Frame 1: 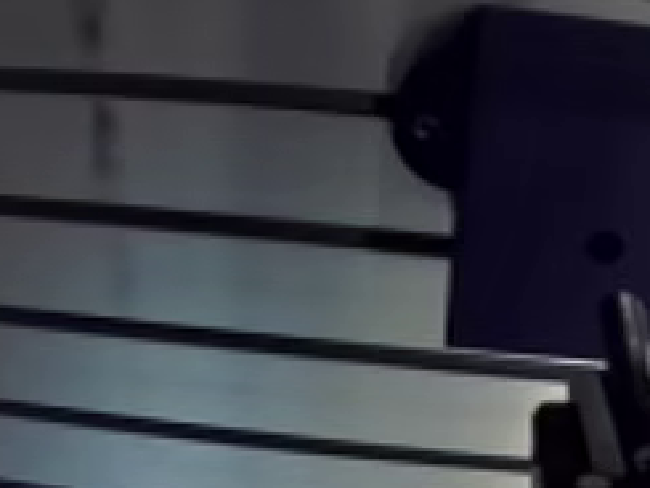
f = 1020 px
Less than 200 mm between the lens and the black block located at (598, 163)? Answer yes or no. No
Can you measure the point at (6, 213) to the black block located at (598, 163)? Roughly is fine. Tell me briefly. I get 218 mm.
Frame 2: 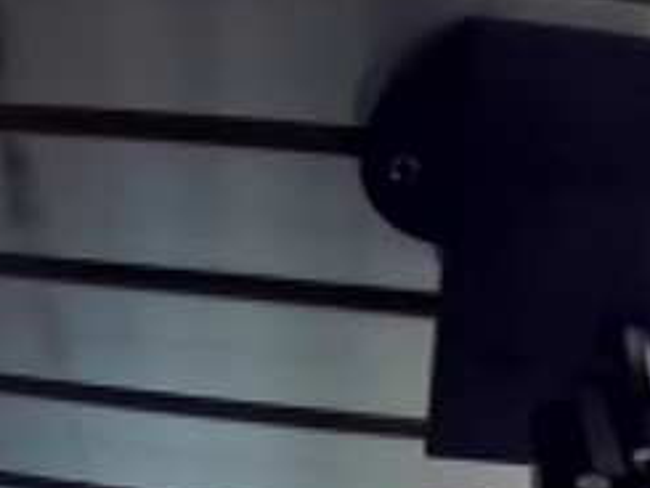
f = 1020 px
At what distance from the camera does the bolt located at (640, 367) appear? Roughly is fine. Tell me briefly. The depth is 183 mm.
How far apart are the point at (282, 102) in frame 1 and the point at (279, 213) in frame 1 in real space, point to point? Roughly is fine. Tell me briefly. Roughly 39 mm in a straight line.
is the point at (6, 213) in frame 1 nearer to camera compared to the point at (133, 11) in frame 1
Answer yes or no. No
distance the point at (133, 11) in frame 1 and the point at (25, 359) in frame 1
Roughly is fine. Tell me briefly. Close to 158 mm.
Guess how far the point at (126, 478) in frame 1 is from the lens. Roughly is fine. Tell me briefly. The camera is 427 mm from the point at (126, 478) in frame 1.
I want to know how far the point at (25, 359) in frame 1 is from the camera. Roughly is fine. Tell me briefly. That's 396 mm.
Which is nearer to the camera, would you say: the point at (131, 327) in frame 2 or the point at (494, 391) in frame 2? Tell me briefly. It looks like the point at (494, 391) in frame 2 is nearer.
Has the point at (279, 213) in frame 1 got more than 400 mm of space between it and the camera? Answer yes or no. No
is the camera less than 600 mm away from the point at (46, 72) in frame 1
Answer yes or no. Yes
